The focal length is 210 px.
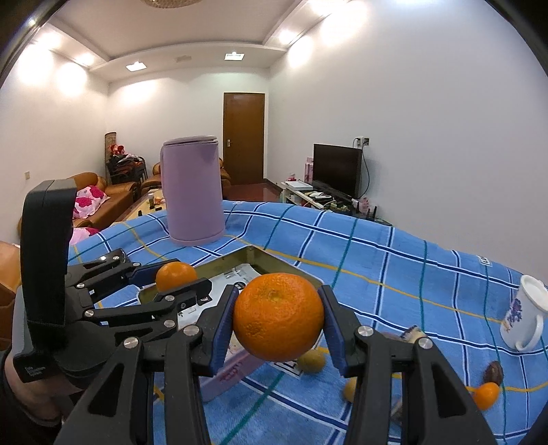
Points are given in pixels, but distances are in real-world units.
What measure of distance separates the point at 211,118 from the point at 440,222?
4.186 m

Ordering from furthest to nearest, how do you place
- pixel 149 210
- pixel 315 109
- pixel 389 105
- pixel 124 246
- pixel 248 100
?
1. pixel 248 100
2. pixel 315 109
3. pixel 149 210
4. pixel 389 105
5. pixel 124 246

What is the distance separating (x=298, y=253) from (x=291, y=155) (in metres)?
3.012

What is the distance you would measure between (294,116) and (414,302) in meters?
3.221

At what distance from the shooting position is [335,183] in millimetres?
1935

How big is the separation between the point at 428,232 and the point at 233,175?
3862 millimetres

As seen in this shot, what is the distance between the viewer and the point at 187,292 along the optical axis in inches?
5.89

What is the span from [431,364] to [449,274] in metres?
0.348

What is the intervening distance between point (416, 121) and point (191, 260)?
5.171ft

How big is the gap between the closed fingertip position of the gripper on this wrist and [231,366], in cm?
9.5

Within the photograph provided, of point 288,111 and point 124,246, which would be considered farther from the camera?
point 288,111

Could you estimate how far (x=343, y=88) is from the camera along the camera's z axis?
1700mm

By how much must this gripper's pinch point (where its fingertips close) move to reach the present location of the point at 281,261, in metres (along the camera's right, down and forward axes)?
(0.006, 0.001, 0.173)

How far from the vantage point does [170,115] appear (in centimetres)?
329.9

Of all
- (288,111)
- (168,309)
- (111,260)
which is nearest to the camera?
(168,309)

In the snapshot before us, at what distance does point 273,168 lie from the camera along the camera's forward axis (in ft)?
12.908

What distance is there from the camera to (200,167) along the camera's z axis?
1.233 ft

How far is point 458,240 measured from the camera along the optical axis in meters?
0.937

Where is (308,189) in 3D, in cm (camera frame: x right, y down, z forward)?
(34.7, -51.4, 225.5)

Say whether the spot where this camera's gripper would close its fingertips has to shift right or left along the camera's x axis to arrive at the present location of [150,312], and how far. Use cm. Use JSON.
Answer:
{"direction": "left", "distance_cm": 8.2}

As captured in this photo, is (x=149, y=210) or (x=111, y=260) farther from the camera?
(x=149, y=210)

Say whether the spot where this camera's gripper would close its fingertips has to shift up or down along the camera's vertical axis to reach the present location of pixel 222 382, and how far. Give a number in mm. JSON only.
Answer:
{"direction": "down", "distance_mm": 98}

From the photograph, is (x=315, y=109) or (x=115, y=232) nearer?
(x=115, y=232)

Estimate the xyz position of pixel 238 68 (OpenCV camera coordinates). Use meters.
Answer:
(-0.804, -3.528, 3.330)

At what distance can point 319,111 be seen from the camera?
2.190 metres

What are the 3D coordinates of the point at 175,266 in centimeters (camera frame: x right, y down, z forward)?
(-8.8, 2.6, 16.6)

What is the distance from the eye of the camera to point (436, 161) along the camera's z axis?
39.61 inches
